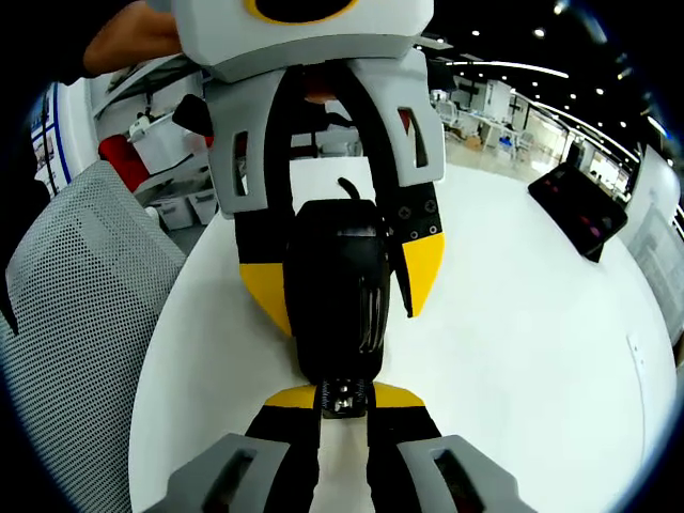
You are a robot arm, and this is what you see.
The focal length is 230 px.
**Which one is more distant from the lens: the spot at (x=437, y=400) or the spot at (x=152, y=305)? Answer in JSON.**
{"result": "spot at (x=152, y=305)"}

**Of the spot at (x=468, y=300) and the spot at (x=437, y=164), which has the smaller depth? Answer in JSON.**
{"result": "spot at (x=437, y=164)"}

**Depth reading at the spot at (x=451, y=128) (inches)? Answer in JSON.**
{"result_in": 126.0}

